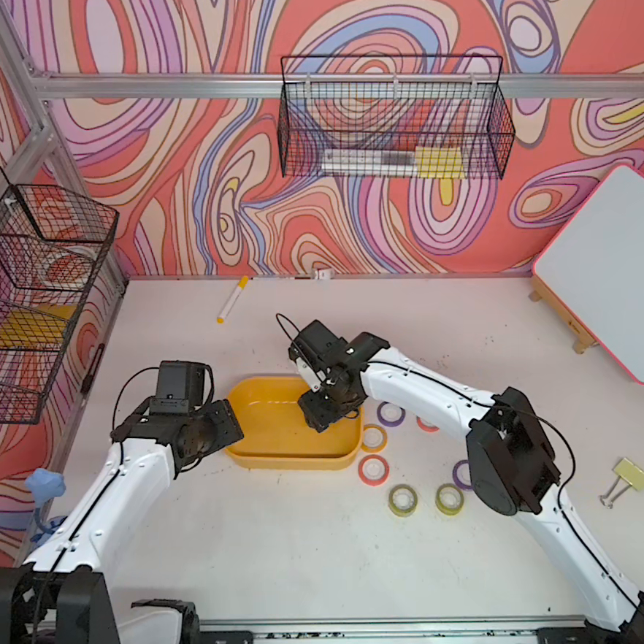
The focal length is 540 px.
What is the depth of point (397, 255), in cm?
123.2
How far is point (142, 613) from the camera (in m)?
0.615
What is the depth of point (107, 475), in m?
0.530
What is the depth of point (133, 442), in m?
0.583
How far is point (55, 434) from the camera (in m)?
1.012
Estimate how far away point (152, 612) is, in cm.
62.8
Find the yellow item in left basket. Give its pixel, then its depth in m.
(35, 326), 0.725 m
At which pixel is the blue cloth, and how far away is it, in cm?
(45, 485), 67.0 cm
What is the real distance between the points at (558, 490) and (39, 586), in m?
0.542
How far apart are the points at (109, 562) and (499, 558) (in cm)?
60.1
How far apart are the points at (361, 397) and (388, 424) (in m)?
0.268
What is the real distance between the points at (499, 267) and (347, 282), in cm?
35.8
